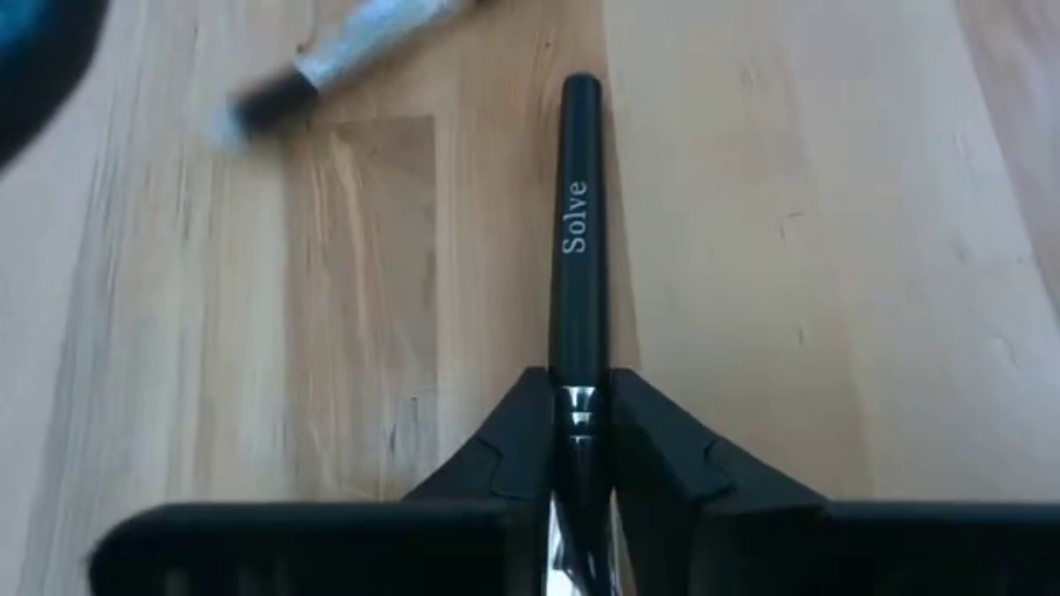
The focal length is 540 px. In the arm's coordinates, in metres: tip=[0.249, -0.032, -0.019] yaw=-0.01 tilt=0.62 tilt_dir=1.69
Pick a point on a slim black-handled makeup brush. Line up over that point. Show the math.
Slim black-handled makeup brush: pixel (577, 249)
Spot straight below the gripper: (583, 396)
Gap right in the image ~ 0.000 m
Gap up in the image ~ 0.026 m
Image right, in the arm's axes = (cos(yaw), sin(yaw)) = (cos(-0.01), sin(-0.01)) = (1.000, -0.010)
Image up, in the arm's axes = (-sin(yaw), cos(yaw)) = (0.010, 1.000)
Move = gap right * image right + gap up * image up = 0.000 * (1.000, -0.010) + 0.026 * (0.010, 1.000) = (0.000, 0.026) m
Goal = tip + move = (0.249, -0.032) + (0.000, 0.026) = (0.249, -0.006) m
Length of the move = sqrt(0.000**2 + 0.026**2) = 0.026 m
Lined up before moving (within 0.02 m)? 0.026 >= 0.02, so no
